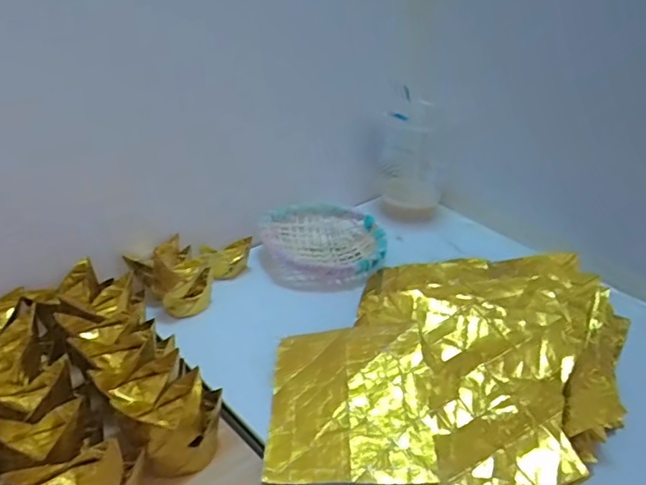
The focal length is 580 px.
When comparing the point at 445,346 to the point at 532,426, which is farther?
the point at 445,346

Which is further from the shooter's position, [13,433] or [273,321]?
[273,321]

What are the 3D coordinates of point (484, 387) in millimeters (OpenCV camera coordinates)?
(115, 103, 410)

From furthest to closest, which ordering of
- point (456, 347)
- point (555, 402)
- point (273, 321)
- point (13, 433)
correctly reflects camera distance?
point (273, 321) > point (456, 347) > point (555, 402) > point (13, 433)

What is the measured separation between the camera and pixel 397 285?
1.688ft

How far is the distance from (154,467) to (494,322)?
0.892ft

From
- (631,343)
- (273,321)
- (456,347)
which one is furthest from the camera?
(631,343)

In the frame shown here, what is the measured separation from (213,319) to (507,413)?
0.859 ft

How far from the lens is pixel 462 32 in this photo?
608mm

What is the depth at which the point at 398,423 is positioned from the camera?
0.393 metres

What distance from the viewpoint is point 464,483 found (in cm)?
35.9

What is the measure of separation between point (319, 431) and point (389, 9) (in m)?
0.442

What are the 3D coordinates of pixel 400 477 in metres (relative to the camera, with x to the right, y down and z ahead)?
(0.049, 0.150, 0.368)

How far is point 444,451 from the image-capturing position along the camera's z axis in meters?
0.382

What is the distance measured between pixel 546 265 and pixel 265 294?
264 mm

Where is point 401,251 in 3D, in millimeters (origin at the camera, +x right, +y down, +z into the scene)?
(86, 10, 634)

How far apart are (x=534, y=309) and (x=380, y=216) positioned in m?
0.242

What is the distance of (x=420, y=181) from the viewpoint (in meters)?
0.639

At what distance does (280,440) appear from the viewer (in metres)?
0.395

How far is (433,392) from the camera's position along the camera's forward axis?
0.410m

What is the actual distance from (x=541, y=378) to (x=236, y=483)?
0.223 metres

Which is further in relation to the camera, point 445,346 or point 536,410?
point 445,346

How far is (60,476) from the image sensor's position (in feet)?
1.075
